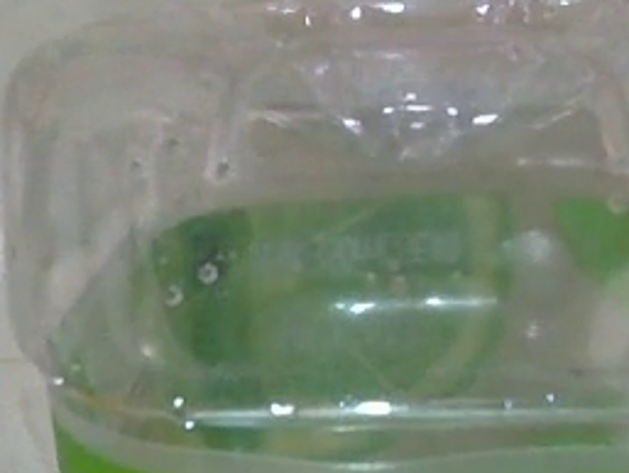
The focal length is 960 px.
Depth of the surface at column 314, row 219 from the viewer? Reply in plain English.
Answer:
About 0.064 m from the camera.
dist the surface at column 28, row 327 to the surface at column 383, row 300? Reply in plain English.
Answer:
My estimate is 0.098 m.
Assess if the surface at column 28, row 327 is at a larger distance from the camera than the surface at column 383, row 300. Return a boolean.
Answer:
true
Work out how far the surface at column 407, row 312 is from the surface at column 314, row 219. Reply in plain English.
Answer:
That's roughly 0.009 m.
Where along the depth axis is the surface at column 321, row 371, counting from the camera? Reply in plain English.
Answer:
About 0.061 m.
